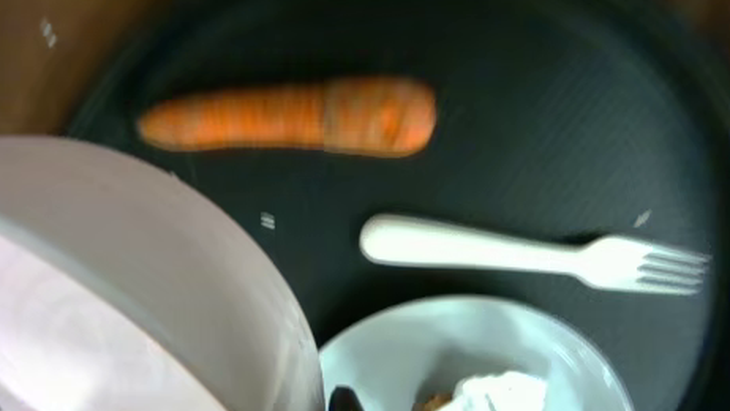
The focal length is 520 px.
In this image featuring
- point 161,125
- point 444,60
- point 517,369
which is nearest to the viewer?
point 161,125

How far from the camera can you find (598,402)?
26.1 centimetres

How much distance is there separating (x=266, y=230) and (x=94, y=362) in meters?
0.140

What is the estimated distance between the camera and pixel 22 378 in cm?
11.1

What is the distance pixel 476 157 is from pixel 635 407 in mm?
162

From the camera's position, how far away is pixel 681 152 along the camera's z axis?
0.849ft

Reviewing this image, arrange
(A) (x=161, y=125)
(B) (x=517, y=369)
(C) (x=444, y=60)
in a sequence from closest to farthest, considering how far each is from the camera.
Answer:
(A) (x=161, y=125) < (C) (x=444, y=60) < (B) (x=517, y=369)

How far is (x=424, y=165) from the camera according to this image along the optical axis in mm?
250

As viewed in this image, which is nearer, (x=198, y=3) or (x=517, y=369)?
(x=198, y=3)

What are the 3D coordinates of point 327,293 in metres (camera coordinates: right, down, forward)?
(-0.019, 0.044, 0.255)

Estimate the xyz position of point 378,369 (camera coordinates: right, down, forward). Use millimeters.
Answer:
(7, 83, 258)

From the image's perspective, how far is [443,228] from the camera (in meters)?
0.252

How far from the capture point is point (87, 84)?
0.717ft

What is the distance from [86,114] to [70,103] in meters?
0.025

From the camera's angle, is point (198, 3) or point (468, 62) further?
point (468, 62)

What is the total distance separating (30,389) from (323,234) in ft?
0.503

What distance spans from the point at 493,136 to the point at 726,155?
0.353 feet

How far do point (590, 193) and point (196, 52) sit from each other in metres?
0.198

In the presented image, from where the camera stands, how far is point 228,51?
0.233 meters

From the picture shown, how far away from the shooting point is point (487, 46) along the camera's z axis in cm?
24.3

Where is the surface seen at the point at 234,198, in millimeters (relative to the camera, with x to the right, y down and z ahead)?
(-63, -3, 244)

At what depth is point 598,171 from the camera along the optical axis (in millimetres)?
257

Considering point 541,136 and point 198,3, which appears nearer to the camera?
point 198,3
